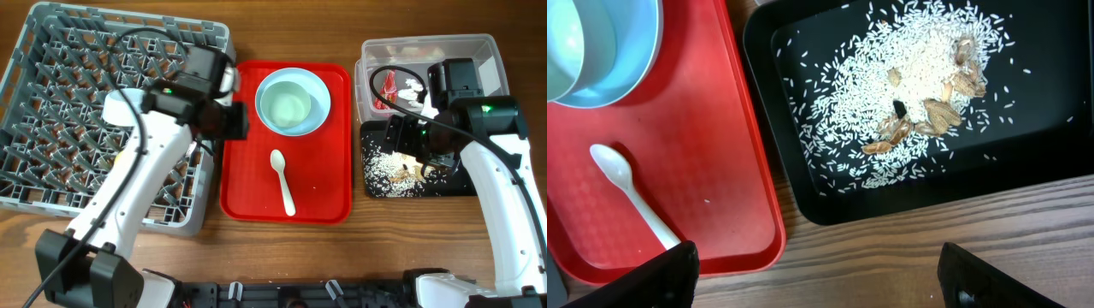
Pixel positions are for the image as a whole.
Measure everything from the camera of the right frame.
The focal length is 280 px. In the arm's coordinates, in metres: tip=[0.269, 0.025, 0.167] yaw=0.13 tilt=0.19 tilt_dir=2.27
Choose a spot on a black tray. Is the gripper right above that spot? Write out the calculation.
Black tray: pixel (1026, 162)
Spot straight below the gripper: (837, 142)
Offset right in the image ≈ 0.169 m
Offset up in the image ≈ -0.012 m
Image right, in the arm's axes = (cos(yaw), sin(yaw)) = (cos(0.13), sin(0.13)) = (0.992, 0.130)
Image up, in the arm's axes = (-sin(yaw), cos(yaw)) = (-0.130, 0.992)
Move = offset right · image right + offset up · image up = 0.169 · (0.992, 0.130) + (-0.012) · (-0.130, 0.992) = (0.169, 0.010) m
Target = tip + move = (0.269, 0.025) + (0.169, 0.010) = (0.438, 0.035) m
Distance to move = √(0.169² + 0.010²) = 0.169 m
Lined up (within 0.02 m)? 0.169 ≥ 0.02, so no
